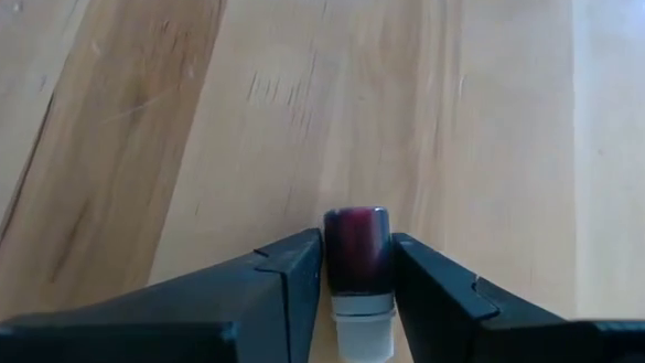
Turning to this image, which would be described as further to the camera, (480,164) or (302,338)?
(480,164)

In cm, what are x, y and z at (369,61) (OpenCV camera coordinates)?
(1.3, -3.3, 9.7)

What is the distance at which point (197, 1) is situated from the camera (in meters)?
0.094

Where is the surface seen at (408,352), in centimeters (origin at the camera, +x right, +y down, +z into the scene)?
(2.2, 4.3, 8.9)

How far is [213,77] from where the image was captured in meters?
0.091

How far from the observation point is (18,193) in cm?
8.2

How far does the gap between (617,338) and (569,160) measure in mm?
80

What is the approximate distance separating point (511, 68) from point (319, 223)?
7.1 centimetres

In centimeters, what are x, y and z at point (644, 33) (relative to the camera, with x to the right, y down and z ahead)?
(10.0, -4.6, 11.0)

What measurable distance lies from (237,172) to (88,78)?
43 millimetres

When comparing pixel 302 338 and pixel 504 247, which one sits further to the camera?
pixel 504 247

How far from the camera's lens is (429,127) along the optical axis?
0.096 m

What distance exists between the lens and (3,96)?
0.085 m

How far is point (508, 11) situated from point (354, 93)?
55 millimetres

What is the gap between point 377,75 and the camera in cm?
9.7

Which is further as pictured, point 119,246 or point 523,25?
point 523,25

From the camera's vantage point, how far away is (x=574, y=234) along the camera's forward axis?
9.7 cm

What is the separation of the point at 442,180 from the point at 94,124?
88mm

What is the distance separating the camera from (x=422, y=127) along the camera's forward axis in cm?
9.6

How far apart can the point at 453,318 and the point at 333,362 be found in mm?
36

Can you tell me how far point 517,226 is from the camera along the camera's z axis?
95 mm
